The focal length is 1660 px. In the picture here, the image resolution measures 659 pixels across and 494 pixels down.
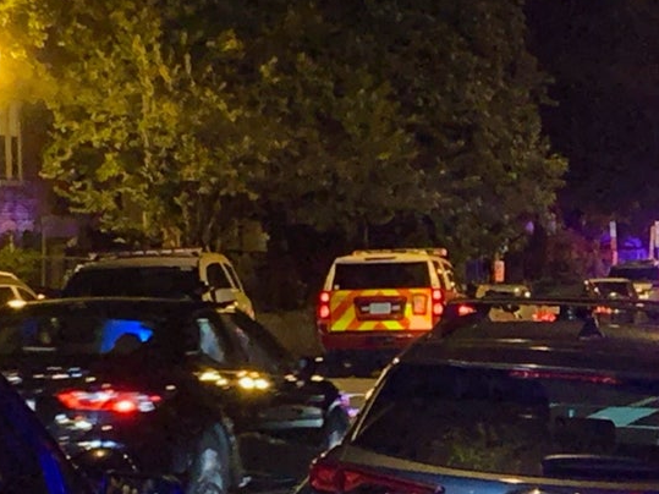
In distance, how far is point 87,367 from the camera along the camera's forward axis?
995cm

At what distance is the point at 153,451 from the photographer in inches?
381

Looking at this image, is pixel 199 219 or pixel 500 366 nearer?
pixel 500 366

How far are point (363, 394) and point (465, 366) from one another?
15713mm

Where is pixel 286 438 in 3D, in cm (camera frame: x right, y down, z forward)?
(-30, 132, 1148)

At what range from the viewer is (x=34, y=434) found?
3.97m

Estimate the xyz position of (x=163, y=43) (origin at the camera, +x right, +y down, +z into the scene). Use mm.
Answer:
(-2690, -3298, 27048)

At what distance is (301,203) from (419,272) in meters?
6.17

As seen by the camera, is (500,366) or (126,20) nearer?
(500,366)

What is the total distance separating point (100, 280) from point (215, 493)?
358 inches

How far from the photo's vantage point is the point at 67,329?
11.1 metres

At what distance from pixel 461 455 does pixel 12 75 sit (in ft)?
60.4

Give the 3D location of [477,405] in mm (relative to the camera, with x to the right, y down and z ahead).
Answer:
(489, 524, 5467)

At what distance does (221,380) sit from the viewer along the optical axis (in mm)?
10655

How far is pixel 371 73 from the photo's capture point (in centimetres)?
3126

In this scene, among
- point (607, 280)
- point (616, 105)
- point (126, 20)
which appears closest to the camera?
point (126, 20)

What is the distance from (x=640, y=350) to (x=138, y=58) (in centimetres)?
2136

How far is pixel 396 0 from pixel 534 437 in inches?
1081

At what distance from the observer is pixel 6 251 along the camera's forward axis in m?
27.8

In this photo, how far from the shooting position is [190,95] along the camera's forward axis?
87.4 feet

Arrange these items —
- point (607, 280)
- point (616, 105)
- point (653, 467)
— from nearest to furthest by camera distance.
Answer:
point (653, 467), point (607, 280), point (616, 105)

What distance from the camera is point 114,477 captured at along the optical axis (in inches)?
161
